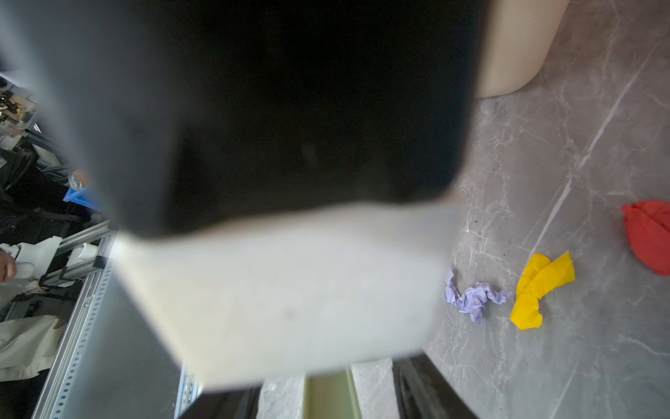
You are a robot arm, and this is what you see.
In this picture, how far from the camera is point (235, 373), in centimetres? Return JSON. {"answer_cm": 5.3}
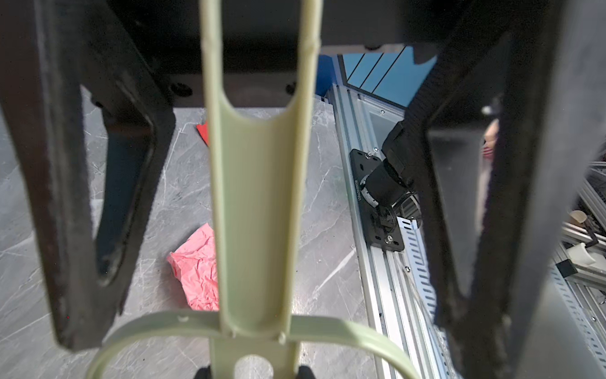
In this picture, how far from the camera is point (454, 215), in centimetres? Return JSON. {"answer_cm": 8.4}
